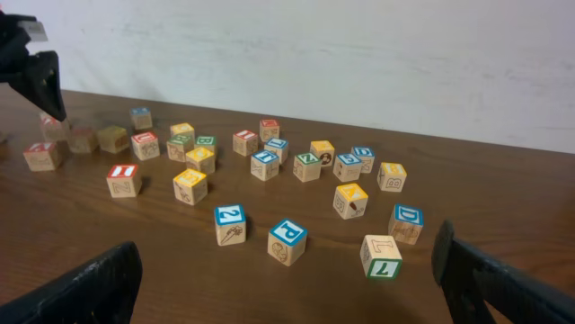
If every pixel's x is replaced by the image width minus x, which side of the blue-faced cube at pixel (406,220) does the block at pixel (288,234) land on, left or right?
Right.

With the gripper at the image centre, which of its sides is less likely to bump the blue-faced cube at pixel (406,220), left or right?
Left.

